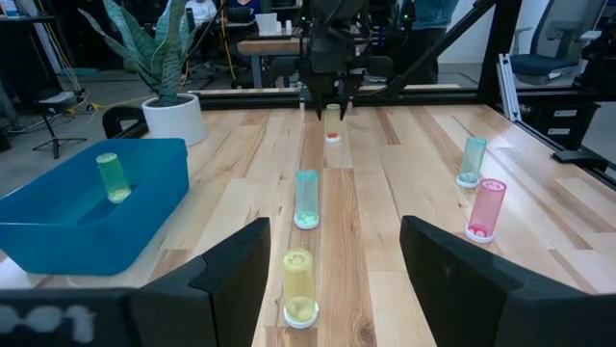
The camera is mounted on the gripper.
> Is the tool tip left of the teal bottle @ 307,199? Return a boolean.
False
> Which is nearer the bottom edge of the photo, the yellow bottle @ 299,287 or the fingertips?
The yellow bottle @ 299,287
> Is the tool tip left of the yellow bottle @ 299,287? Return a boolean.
False
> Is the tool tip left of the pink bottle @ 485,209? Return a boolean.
True
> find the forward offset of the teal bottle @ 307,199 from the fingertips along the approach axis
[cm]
21
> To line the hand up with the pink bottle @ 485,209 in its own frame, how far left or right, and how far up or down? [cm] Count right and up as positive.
(16, -8)
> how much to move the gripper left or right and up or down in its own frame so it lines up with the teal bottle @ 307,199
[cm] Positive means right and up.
(-1, -8)
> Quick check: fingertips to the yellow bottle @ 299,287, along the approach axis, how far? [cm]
9
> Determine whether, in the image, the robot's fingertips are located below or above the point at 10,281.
Above
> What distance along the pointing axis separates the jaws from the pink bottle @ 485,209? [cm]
18
